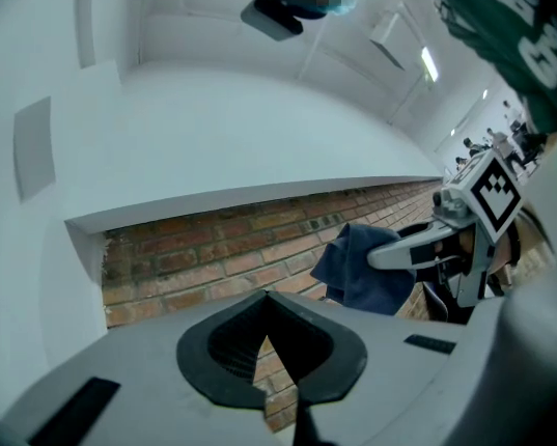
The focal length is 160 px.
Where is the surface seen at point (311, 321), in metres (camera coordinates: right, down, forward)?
(0.017, 0.049, 0.072)

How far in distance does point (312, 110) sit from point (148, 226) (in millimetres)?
1213

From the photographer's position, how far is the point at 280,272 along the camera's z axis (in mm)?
483

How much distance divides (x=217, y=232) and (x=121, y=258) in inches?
11.84

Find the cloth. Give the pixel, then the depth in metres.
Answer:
[369, 269], 0.178 metres

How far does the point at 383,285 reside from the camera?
16.9 centimetres

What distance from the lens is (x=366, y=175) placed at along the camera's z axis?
72.4 cm

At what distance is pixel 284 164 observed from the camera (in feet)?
1.69

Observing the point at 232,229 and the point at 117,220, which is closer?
the point at 117,220

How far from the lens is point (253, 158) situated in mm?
475

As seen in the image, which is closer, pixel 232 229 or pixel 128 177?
pixel 128 177

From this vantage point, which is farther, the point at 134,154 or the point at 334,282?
the point at 134,154

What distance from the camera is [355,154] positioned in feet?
2.67

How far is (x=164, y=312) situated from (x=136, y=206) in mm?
275

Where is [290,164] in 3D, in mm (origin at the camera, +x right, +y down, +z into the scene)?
(46, -205, 527)

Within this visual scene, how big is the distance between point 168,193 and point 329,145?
741mm

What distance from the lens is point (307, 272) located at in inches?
20.40

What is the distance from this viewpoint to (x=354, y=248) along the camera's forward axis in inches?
7.20
